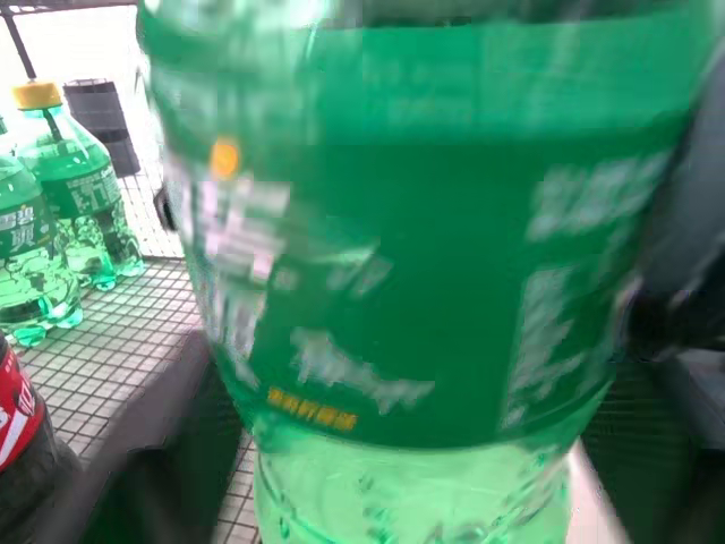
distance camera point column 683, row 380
about 6.3 centimeters
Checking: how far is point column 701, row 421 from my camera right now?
about 5.9 centimeters
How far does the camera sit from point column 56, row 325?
about 31.4 centimeters
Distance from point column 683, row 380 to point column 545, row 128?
about 4.6 centimeters
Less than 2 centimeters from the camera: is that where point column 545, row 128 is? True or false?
false
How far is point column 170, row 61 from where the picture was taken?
about 5.0 centimeters
